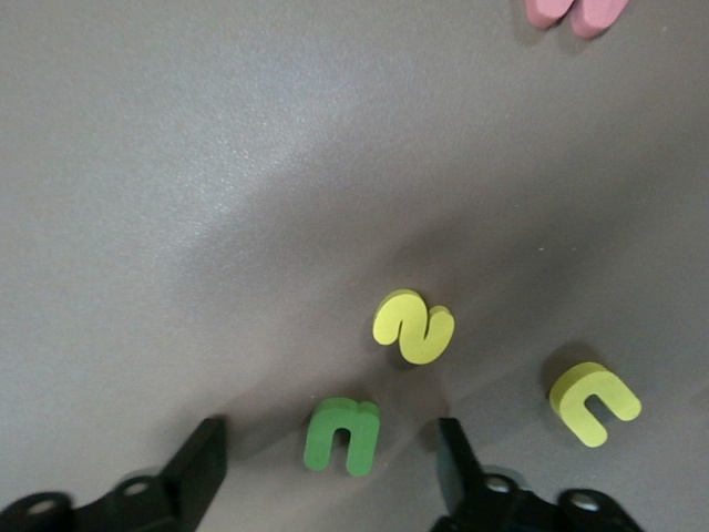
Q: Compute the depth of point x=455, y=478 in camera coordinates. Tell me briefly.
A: 4.8in.
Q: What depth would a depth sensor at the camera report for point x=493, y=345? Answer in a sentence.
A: The camera is 5.7in from point x=493, y=345.
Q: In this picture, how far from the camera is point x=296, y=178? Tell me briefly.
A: Looks like 5.3in.
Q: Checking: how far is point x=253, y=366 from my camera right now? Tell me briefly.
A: About 5.7in.
